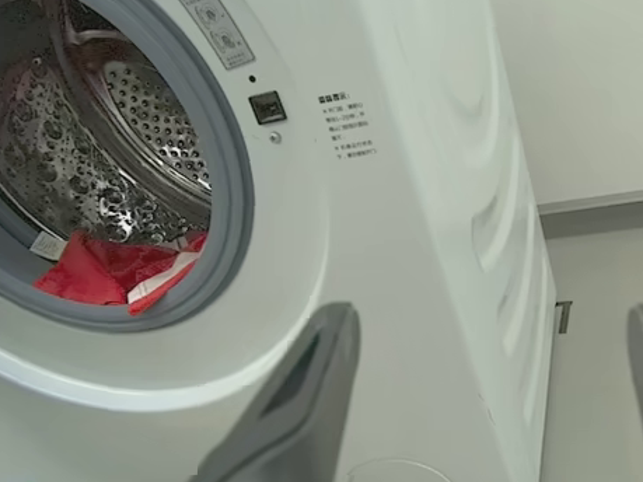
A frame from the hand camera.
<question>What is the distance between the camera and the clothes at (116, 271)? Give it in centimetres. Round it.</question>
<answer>64cm</answer>
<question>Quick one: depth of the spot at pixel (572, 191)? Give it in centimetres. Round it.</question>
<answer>98cm</answer>
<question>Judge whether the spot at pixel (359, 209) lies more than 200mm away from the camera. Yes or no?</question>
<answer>yes</answer>
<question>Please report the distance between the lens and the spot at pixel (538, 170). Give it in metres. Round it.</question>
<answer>0.99m</answer>
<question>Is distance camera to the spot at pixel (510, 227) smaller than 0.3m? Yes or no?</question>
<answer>no</answer>
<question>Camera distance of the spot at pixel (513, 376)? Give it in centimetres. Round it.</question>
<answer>59cm</answer>
